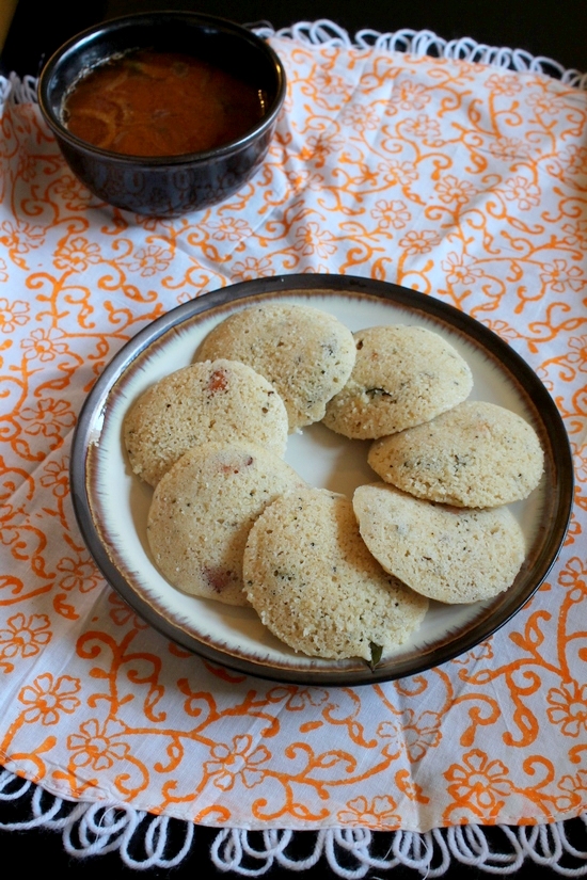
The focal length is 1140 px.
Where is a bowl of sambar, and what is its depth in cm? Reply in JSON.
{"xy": [163, 108], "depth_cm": 61.2}
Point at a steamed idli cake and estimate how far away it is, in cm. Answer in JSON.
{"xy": [324, 579], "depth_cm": 45.7}
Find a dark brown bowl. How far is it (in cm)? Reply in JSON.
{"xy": [164, 170], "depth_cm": 56.7}
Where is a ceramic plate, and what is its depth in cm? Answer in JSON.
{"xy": [319, 467], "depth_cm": 51.6}
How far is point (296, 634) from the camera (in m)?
0.454
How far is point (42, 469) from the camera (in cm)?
53.3
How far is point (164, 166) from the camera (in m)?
0.565
